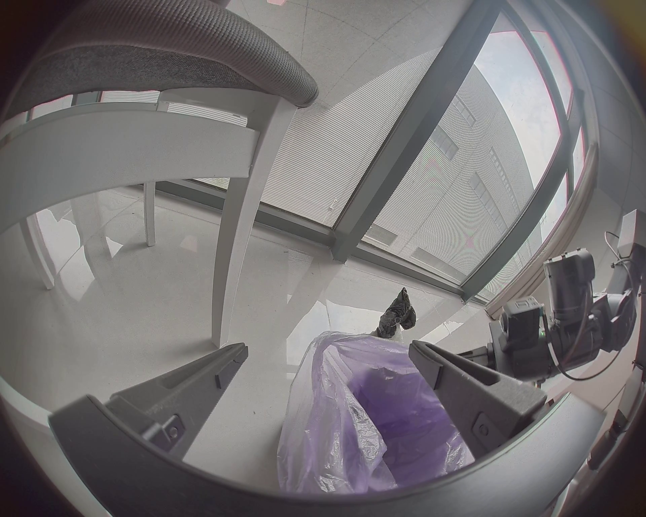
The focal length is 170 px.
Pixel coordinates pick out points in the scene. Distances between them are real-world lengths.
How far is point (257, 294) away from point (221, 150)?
1.412 ft

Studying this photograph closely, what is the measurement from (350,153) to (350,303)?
60.6 cm

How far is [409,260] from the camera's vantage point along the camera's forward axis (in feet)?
3.52

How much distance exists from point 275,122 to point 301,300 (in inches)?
19.09

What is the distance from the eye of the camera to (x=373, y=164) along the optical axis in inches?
26.64

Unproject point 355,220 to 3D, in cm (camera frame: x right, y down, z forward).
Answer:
(13.3, -15.8, 70.2)

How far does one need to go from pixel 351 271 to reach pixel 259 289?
1.418 ft

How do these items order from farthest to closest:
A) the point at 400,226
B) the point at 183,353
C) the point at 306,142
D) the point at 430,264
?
the point at 430,264
the point at 400,226
the point at 306,142
the point at 183,353

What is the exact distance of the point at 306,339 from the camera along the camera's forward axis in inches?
17.24

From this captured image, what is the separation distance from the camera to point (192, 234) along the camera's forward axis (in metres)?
0.50

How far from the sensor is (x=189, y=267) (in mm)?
413

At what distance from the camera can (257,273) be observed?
0.52 meters

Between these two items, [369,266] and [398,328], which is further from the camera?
[369,266]

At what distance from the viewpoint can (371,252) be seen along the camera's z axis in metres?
0.90

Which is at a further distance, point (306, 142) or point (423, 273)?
point (423, 273)

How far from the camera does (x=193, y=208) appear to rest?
1.916ft

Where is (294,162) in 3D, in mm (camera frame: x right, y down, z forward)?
(-118, -396, 654)

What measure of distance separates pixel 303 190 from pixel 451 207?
2.754 feet

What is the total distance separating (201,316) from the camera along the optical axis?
34.1cm

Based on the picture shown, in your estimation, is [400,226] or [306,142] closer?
[306,142]

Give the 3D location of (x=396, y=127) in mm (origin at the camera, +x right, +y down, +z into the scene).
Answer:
(303, -548, 584)

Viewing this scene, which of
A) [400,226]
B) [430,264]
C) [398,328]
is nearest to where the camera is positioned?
[398,328]

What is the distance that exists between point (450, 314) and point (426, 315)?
0.34 m
